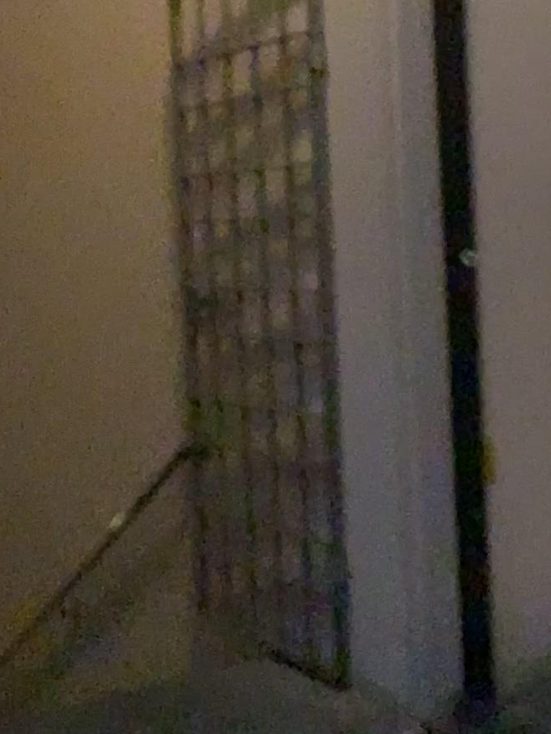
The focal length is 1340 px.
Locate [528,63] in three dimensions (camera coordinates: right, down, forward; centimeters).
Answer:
(75, -91, 393)

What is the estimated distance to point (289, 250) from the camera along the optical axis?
3974mm

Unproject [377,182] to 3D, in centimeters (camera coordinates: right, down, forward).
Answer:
(27, -49, 355)

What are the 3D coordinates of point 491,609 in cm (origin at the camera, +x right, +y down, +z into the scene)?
(62, 70, 390)

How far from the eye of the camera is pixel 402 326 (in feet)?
11.8

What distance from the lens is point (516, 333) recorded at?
12.8ft

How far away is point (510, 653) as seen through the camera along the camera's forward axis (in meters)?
4.02

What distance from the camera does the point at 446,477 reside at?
11.8ft

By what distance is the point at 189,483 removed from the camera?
15.5 ft

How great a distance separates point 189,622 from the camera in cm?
468

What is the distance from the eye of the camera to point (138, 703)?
3.91 metres

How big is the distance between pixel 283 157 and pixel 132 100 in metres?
1.18

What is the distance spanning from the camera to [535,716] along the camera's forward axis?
3606 millimetres
